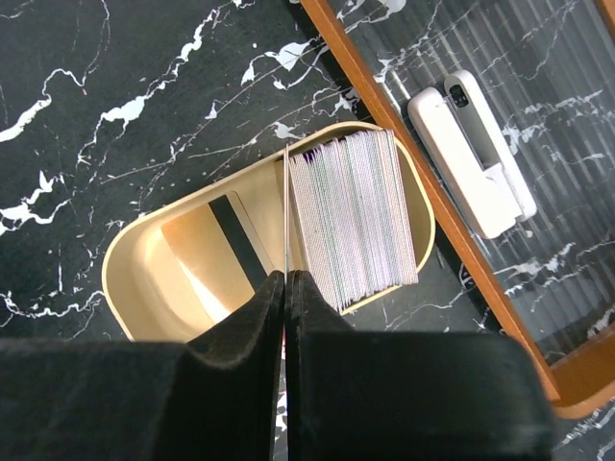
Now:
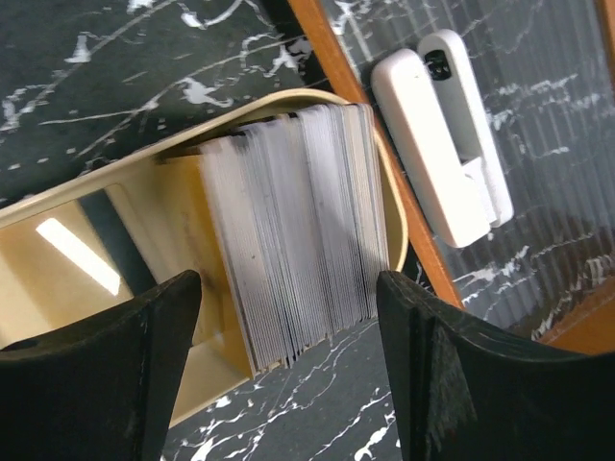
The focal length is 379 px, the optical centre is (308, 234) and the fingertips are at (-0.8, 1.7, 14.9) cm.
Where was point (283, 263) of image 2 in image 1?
[335, 236]
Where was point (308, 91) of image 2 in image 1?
[352, 123]
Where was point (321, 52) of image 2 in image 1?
[364, 96]
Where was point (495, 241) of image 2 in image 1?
[534, 238]
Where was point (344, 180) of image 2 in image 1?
[376, 181]
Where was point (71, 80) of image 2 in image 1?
[206, 129]
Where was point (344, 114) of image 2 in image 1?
[376, 136]
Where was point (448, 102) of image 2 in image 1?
[471, 122]
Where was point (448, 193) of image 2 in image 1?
[473, 193]
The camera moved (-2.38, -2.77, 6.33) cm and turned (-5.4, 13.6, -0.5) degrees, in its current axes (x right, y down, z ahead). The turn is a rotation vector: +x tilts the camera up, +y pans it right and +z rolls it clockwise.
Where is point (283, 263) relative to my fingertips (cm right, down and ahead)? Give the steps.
Match in image 1: (335, 236)
Lens distortion: small
Corrected for the turn = (335, 236) rotated by (5.4, -13.6, 0.5) degrees = (244, 200)
Parallax in y = 200 - 263 = -63 px
Pixels from centre = 200 - 234 = -34 px
Depth = (focal length * move down - pixels from centre * move ahead) / parallax = (379 * (-2.77) - (-34) * 6.33) / (-63) = (-1049.83 - (-215.22)) / (-63) = -834.61 / (-63) = 13.2 cm
Right of the camera = (x - centre x) * depth / focal length = (283 - 308) * 13.2 / 379 = -0.9 cm
Down from the camera = (y - centre y) * depth / focal length = (263 - 234) * 13.2 / 379 = 1.0 cm
From the fingertips = (right, down, depth) - fingertips = (-0.9, 1.0, 13.2) - (-0.8, 1.7, 14.9) = (-0.1, -0.7, -1.7) cm
Between the fingers? maybe
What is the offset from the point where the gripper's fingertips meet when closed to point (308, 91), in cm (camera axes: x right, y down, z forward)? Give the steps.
Match in image 1: (352, 123)
Lens distortion: small
Corrected for the turn = (352, 123) rotated by (5.4, -13.6, 0.5) degrees = (263, 83)
Parallax in x = 263 - 308 = -45 px
Pixels from centre = 263 - 308 = -45 px
Depth = (focal length * move right - pixels from centre * move ahead) / parallax = (379 * (-2.38) - (-45) * 6.33) / (-45) = (-902.02 - (-284.85)) / (-45) = -617.17 / (-45) = 13.7 cm
Right of the camera = (x - centre x) * depth / focal length = (308 - 308) * 13.7 / 379 = 0.0 cm
Down from the camera = (y - centre y) * depth / focal length = (91 - 234) * 13.7 / 379 = -5.2 cm
From the fingertips = (right, down, depth) - fingertips = (0.0, -5.2, 13.7) - (-0.8, 1.7, 14.9) = (0.8, -6.9, -1.2) cm
Between the fingers? no
